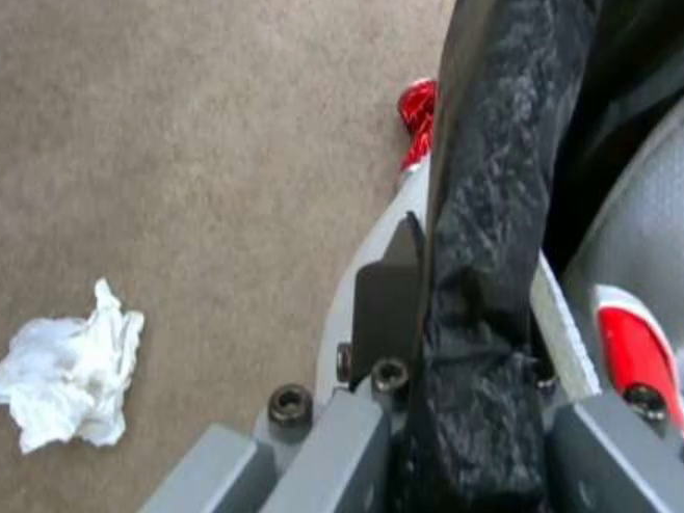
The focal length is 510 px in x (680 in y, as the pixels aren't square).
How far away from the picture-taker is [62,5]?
1.734 feet

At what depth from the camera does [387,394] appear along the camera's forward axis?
10.0 cm

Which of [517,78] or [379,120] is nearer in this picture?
[517,78]

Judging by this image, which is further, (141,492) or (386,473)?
(141,492)

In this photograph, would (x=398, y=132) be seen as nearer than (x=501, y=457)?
No

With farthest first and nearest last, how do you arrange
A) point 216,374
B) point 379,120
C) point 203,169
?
point 379,120, point 203,169, point 216,374

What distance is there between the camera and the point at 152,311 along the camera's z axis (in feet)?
1.481

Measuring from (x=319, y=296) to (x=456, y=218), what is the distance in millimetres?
410

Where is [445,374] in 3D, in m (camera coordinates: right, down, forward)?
(0.017, 0.015, 0.084)

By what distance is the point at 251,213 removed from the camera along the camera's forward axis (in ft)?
1.656

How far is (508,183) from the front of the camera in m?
0.086

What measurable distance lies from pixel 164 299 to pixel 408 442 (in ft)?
1.324

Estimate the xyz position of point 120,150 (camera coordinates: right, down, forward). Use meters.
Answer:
(-0.206, -0.075, 0.494)

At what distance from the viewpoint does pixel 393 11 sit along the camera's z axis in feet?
2.126

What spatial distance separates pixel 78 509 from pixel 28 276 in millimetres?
149

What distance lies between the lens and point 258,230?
50.1 centimetres

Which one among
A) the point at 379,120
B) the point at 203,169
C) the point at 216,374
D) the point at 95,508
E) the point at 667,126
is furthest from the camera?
the point at 379,120

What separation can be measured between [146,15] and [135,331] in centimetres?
26.6

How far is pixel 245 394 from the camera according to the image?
447 millimetres

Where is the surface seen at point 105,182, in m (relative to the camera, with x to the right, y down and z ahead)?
(-0.213, -0.051, 0.479)

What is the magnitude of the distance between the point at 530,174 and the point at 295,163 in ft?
1.514

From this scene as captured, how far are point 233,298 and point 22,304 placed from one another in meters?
0.164

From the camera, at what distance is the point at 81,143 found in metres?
0.486
